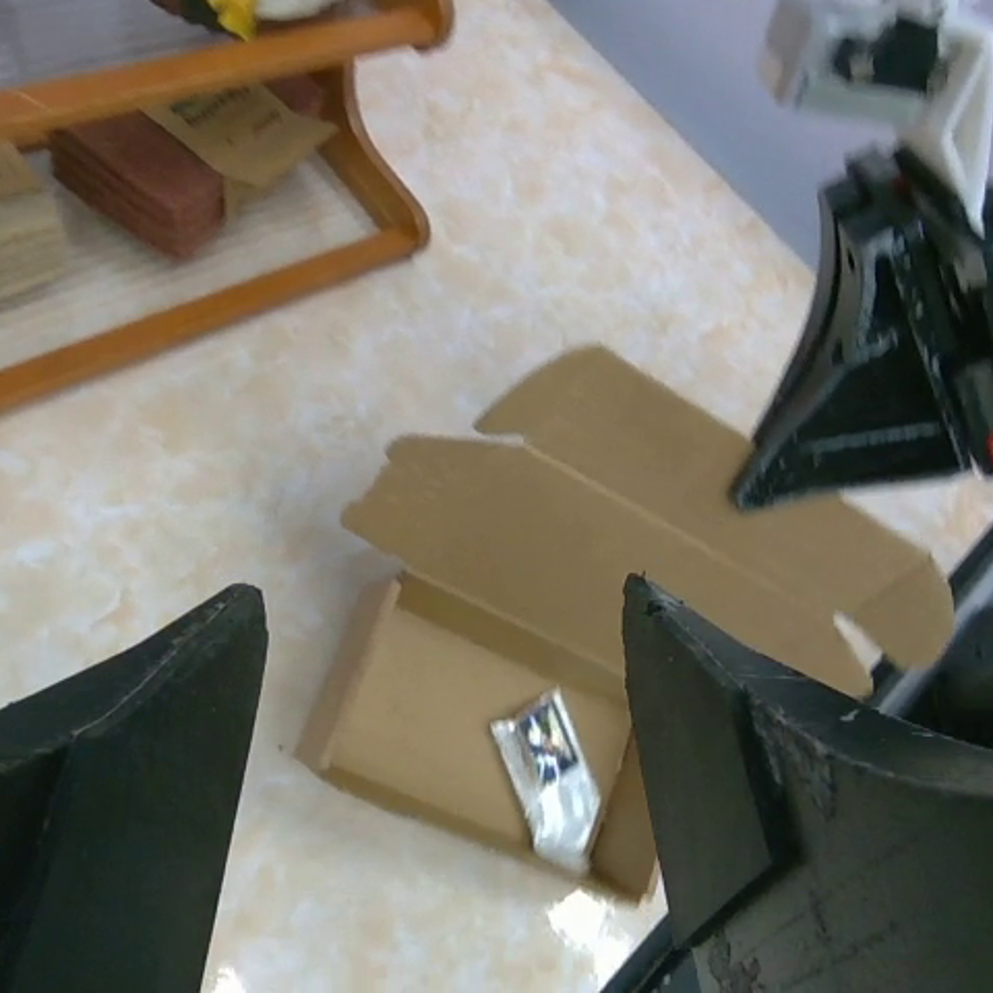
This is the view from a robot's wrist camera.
* **the small plastic packet overall length:** 3.5 inches
